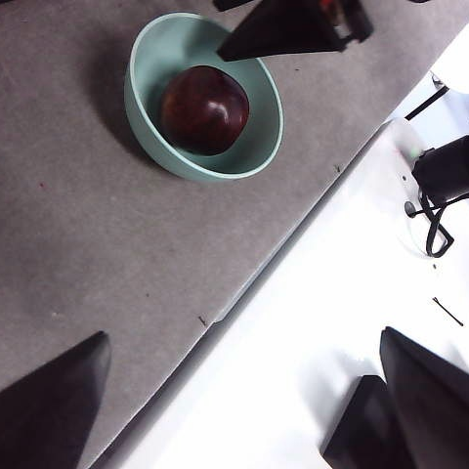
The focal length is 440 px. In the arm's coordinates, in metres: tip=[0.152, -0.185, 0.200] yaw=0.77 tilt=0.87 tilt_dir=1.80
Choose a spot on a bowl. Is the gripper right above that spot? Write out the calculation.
Bowl: at (177, 41)
Where the gripper would land: (91, 375)
Offset right in the picture ≈ 0.024 m
Offset up in the picture ≈ 0.230 m
Picture right, in the arm's axes = (cos(yaw), sin(yaw)) = (cos(0.77), sin(0.77)) = (0.718, 0.696)
Picture up, in the arm's axes = (-sin(yaw), cos(yaw)) = (-0.696, 0.718)
Move = offset right × picture right + offset up × picture up = 0.024 × (0.718, 0.696) + 0.230 × (-0.696, 0.718) = (-0.143, 0.182) m
Goal = tip + move = (0.152, -0.185) + (-0.143, 0.182) = (0.009, -0.003) m
Distance to move = √((-0.143)² + 0.182²) = 0.231 m
Lined up (within 0.02 m)? 0.231 ≥ 0.02, so no
